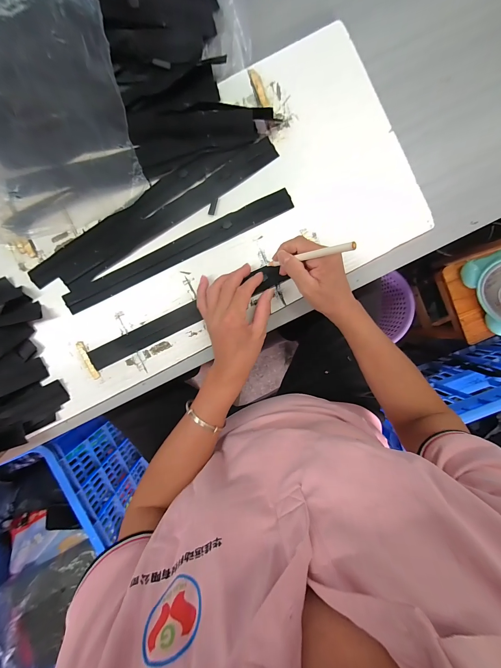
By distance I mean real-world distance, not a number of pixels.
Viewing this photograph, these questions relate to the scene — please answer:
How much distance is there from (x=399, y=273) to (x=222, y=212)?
2.301 ft

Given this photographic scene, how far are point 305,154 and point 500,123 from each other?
0.29 metres

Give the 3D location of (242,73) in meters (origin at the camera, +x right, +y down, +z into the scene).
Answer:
(-0.011, -0.362, 0.372)

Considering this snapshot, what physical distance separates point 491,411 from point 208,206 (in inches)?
26.95

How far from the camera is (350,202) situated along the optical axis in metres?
0.38

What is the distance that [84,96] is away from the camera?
272mm

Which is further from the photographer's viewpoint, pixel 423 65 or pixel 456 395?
pixel 456 395

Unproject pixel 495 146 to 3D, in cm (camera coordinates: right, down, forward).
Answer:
(36.5, -27.9, 39.9)

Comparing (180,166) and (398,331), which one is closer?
(180,166)

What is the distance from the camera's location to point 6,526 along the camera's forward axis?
0.71m

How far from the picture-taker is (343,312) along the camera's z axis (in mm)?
360

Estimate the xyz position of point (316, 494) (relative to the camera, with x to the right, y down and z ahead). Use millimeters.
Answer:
(58, 141, 236)

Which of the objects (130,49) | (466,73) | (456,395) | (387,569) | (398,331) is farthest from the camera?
(398,331)

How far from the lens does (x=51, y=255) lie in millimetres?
380

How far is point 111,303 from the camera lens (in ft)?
1.28

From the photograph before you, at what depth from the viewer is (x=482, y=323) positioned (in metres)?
0.71

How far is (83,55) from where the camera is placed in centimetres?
24.9

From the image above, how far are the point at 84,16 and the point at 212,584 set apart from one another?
1.556 ft

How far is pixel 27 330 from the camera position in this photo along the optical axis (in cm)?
37.9

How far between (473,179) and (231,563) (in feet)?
1.89

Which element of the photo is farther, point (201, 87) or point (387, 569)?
point (201, 87)

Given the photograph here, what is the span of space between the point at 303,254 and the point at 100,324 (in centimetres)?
30.3

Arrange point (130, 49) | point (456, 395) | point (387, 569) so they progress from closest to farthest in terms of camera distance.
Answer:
point (387, 569), point (130, 49), point (456, 395)
